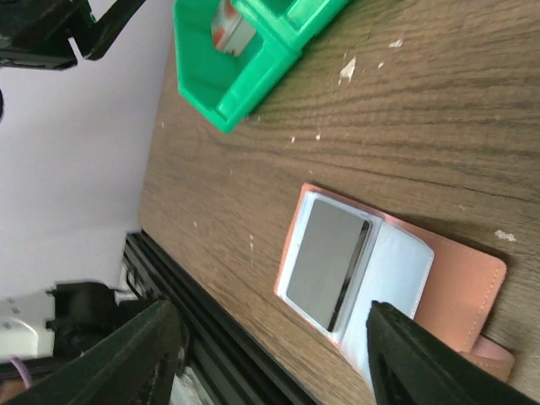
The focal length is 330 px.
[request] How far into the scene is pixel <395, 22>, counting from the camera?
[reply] 23.5 centimeters
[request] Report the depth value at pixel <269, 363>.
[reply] 30.4 centimeters
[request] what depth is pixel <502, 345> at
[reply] 16.3 centimeters
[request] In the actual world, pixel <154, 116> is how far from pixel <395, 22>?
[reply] 60.6 centimeters
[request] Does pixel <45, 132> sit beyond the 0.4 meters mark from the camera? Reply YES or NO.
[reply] YES
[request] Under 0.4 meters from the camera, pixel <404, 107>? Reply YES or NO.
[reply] YES
